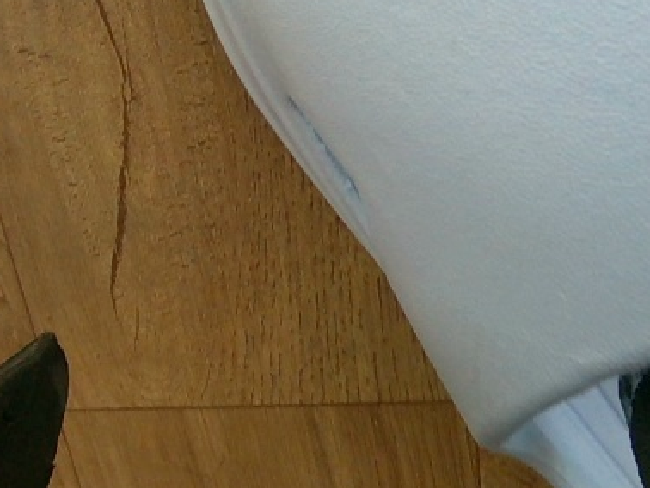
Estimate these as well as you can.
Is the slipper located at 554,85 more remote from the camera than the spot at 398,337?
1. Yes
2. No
2.
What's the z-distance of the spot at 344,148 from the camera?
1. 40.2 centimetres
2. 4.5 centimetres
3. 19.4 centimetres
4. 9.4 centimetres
4.
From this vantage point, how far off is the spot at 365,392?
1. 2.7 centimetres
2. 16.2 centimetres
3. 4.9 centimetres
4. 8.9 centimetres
2.
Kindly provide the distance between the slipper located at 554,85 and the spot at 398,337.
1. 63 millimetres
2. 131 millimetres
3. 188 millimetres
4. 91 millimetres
4.
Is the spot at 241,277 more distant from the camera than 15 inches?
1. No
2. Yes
1.
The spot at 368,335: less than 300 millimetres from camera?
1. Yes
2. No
1.
